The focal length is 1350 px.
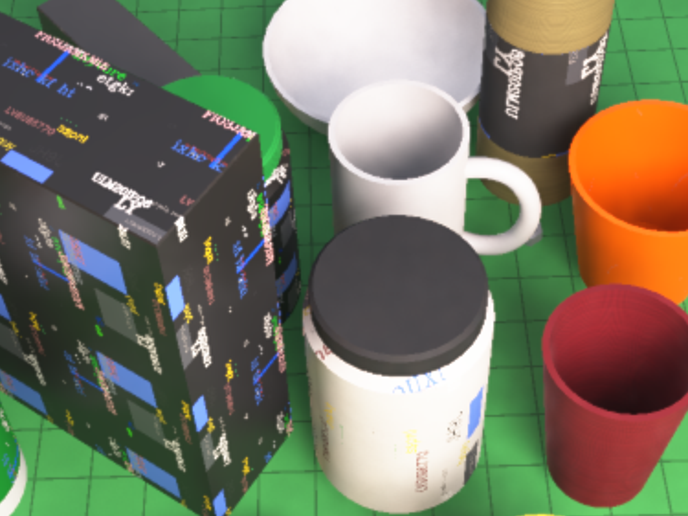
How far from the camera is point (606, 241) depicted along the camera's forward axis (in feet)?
2.103

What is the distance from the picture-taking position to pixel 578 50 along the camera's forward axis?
0.640 meters

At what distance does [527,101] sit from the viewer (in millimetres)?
667

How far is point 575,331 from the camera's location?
0.595 metres

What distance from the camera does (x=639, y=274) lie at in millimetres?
652

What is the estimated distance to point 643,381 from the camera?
61.6 cm

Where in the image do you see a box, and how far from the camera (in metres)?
(85, 241), 0.482 metres

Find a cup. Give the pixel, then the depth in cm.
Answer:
(655, 190), 70.1 cm

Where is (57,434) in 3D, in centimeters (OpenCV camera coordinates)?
(-13.9, 8.6, 65.5)

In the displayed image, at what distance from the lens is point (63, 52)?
0.508 m

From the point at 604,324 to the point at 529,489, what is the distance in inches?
3.52

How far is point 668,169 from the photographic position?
690 mm

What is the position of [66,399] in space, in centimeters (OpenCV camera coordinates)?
(-12.7, 6.5, 61.9)
